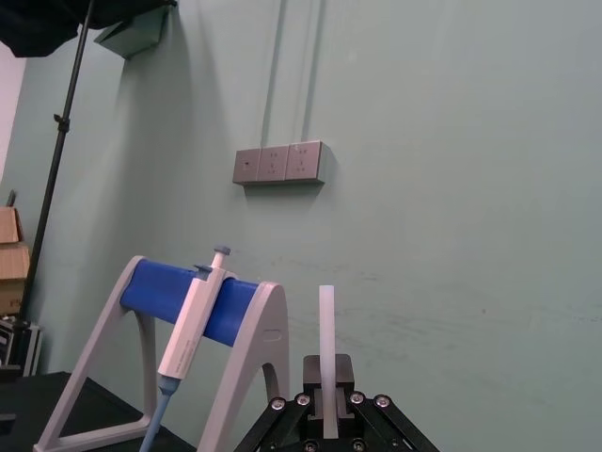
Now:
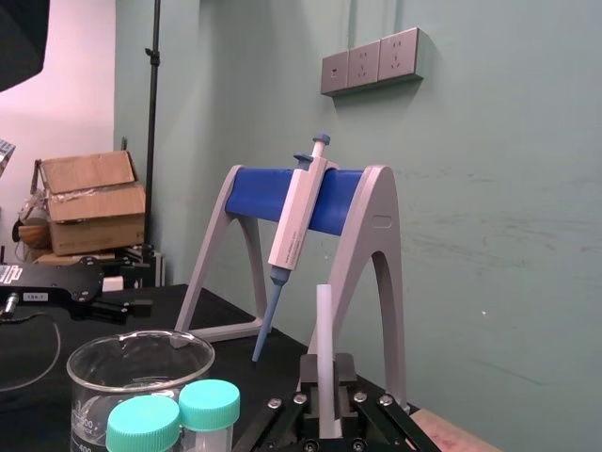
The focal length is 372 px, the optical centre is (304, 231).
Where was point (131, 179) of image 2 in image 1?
[14, 239]
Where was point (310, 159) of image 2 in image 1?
[210, 270]
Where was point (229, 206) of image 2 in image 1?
[125, 299]
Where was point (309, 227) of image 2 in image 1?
[204, 334]
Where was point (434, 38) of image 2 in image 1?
[335, 151]
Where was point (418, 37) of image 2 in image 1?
[320, 149]
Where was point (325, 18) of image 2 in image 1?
[242, 115]
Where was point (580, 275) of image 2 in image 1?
[448, 370]
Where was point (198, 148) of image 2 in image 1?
[101, 215]
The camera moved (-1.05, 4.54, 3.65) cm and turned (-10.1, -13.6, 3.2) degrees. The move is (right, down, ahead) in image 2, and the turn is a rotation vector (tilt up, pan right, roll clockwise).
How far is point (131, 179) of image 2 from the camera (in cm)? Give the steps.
Match in image 1: (14, 239)
Lens distortion: small
Without the rotation = (14, 239) rotated by (10.1, 13.6, -3.2) degrees = (133, 188)
Disparity in y = 188 − 179 = 9 px, too small to triangulate
Estimated depth ≈ 175.3 cm
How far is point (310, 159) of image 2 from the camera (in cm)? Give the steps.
Match in image 1: (210, 270)
Lens distortion: small
Without the rotation = (210, 270) rotated by (10.1, 13.6, -3.2) degrees = (301, 206)
Disparity in y = 206 − 159 = 47 px
Pixels from centre = 206 − 231 = -25 px
Depth = (focal length × move down − pixels from centre × move ahead) / disparity = (372 × 4.54 − (-25) × 3.65) / 47 = (1688.88 − (-91.25)) / 47 = 1780.13 / 47 = 37.9 cm
